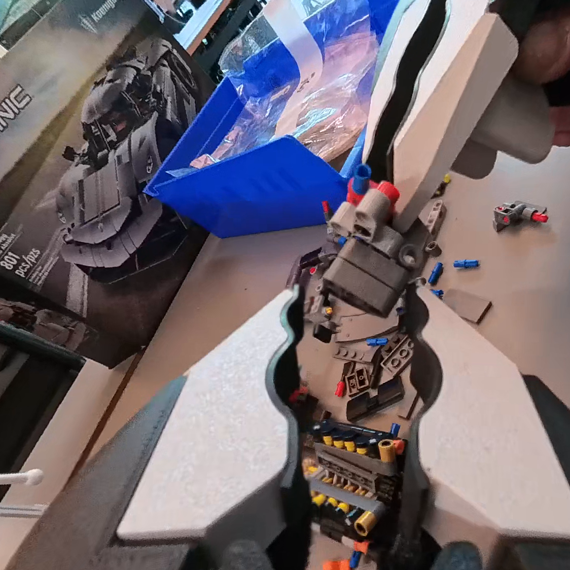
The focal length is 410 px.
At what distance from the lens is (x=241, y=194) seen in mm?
430

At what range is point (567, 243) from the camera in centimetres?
21.4

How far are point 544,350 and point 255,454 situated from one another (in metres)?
0.18

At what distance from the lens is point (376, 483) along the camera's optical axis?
7.18 inches

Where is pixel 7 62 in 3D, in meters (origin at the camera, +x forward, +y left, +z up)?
(0.495, 0.265, 0.213)

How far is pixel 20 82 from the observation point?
49.9 centimetres

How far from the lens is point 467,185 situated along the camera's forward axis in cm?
30.3

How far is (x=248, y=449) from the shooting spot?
0.244ft

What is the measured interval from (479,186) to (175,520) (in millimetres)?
301

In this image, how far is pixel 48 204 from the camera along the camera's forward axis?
0.50 meters

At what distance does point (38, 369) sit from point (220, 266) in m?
0.99

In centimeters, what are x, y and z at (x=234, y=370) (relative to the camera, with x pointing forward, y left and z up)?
(9.6, 1.1, -2.1)

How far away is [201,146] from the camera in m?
0.57

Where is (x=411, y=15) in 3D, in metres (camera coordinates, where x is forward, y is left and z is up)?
(0.171, -0.053, 0.105)

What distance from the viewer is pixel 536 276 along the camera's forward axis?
0.709 ft
